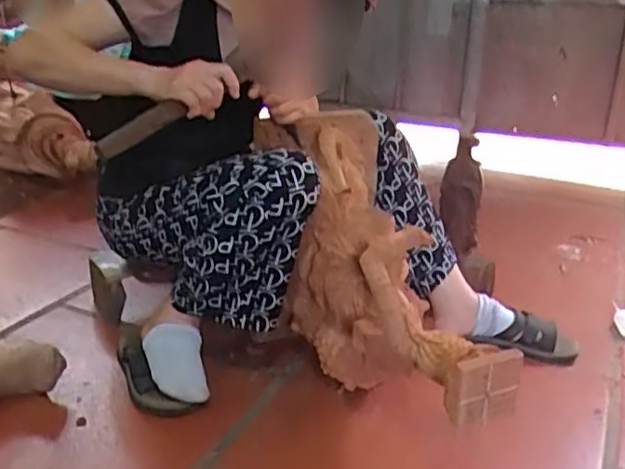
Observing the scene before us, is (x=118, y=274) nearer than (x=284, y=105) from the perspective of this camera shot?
No

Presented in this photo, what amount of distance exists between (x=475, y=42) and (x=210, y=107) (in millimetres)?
1583

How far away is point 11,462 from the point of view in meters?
0.883

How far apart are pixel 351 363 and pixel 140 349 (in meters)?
0.342

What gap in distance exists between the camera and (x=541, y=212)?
5.708 ft

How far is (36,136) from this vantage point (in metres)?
1.837

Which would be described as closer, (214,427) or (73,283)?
(214,427)

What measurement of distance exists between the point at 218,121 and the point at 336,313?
35.7cm

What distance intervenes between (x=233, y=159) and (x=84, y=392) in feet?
1.456

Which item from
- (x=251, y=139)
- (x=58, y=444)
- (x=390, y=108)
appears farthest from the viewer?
(x=390, y=108)

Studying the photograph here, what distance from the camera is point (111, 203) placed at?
1.125 meters

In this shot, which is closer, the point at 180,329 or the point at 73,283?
the point at 180,329

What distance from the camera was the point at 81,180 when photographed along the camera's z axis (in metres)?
1.872

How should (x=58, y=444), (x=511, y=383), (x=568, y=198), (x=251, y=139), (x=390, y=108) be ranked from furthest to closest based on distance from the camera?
(x=390, y=108)
(x=568, y=198)
(x=251, y=139)
(x=58, y=444)
(x=511, y=383)

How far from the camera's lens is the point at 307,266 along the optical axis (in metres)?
1.050

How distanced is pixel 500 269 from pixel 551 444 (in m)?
0.493

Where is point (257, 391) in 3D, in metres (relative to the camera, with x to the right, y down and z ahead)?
(-0.093, 0.263, 1.114)

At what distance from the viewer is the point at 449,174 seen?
132.1cm

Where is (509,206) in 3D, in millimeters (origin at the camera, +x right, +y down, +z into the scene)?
(507, -73, 1708)

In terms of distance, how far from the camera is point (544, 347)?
3.802 ft

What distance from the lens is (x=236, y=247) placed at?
0.968 m

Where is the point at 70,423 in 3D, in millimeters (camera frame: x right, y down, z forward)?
(-364, 284, 995)

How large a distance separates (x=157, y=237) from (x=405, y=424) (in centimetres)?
49.0
